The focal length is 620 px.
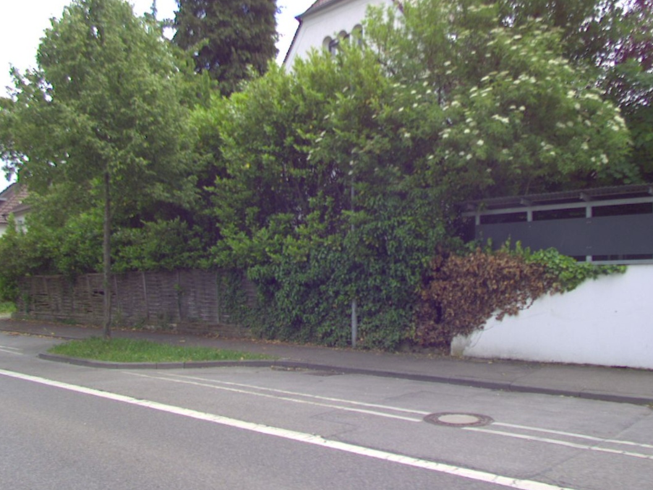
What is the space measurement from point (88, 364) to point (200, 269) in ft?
17.3

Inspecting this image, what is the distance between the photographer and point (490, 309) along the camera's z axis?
10699 mm

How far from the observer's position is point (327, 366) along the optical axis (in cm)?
1107

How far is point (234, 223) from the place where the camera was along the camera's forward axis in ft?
50.4

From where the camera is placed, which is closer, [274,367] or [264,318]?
[274,367]

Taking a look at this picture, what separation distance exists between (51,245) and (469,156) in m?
15.9

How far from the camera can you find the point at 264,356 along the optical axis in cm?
1198

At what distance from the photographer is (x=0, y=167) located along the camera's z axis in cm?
2314

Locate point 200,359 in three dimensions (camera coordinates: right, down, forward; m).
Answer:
(-2.45, 2.16, 11.96)

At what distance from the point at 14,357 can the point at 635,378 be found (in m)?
12.6

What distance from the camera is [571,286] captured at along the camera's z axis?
32.1 ft

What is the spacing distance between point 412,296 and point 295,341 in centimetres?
335

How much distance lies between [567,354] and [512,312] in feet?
3.71

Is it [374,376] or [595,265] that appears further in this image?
[374,376]

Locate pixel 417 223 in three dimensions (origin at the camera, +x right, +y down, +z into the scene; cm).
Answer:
(164, -36, 1110)

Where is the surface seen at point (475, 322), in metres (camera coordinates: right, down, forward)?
(2.66, 1.33, 10.87)

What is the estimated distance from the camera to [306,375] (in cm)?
1057

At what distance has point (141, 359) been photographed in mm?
12182

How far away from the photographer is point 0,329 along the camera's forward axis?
22.4 meters

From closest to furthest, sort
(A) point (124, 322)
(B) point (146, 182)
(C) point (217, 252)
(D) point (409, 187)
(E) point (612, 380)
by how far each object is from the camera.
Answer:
1. (E) point (612, 380)
2. (D) point (409, 187)
3. (B) point (146, 182)
4. (C) point (217, 252)
5. (A) point (124, 322)

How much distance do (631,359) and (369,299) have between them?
5003 mm

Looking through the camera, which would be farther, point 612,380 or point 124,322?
point 124,322

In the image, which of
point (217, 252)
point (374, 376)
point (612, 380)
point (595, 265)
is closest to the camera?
point (612, 380)
